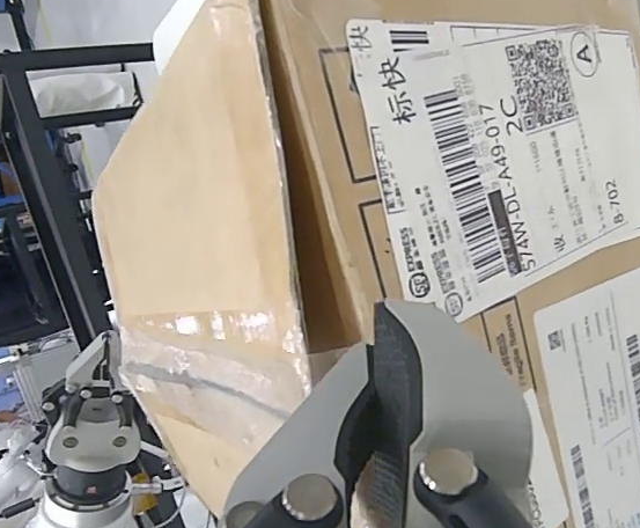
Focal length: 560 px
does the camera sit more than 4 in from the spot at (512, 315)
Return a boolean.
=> true
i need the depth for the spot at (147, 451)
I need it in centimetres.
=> 55 cm
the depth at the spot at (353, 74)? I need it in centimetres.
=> 15 cm
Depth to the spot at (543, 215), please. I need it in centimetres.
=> 17 cm
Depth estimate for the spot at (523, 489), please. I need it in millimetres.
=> 85 mm
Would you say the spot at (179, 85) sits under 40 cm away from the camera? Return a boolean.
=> true
